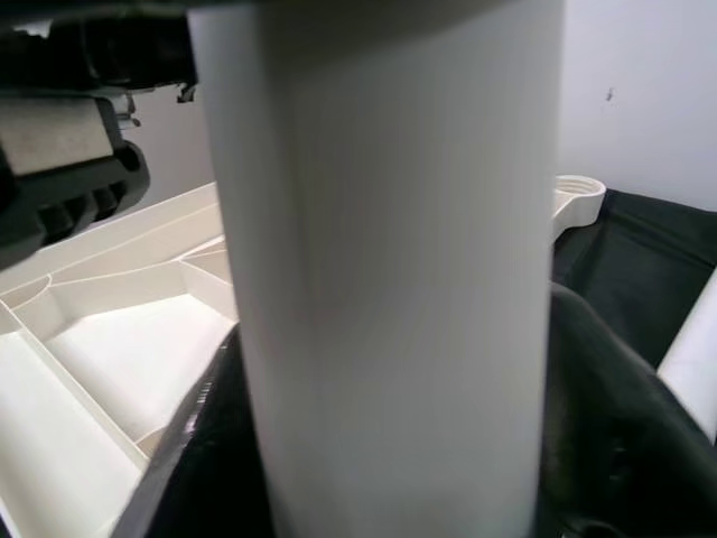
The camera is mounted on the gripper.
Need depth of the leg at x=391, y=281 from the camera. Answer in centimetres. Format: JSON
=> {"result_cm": 5.3}
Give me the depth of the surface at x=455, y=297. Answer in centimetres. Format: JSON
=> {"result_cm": 5.4}
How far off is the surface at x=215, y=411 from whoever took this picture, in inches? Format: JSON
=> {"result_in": 2.4}
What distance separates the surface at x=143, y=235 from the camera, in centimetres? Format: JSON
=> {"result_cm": 43.3}
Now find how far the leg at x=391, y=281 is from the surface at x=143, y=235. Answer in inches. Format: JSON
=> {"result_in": 17.1}
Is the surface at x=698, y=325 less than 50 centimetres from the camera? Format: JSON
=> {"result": true}
